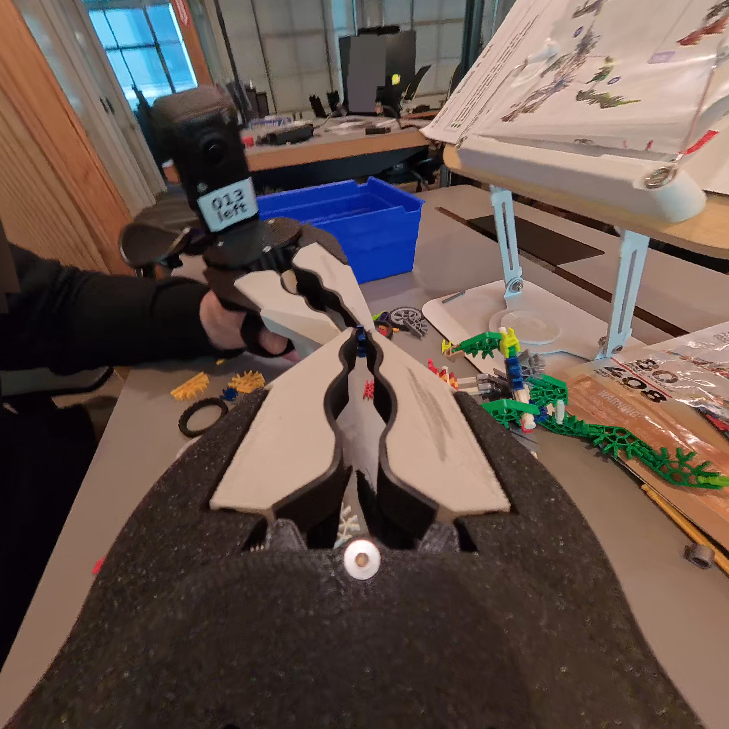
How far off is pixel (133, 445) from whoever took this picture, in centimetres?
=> 28.2 cm
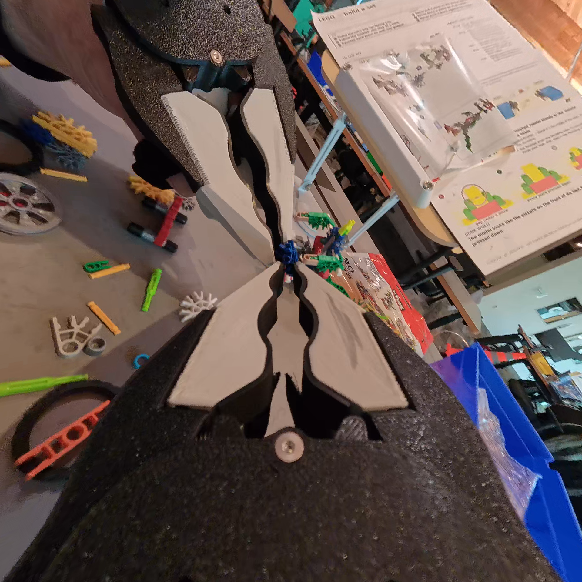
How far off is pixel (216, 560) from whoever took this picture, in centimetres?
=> 3.8 cm
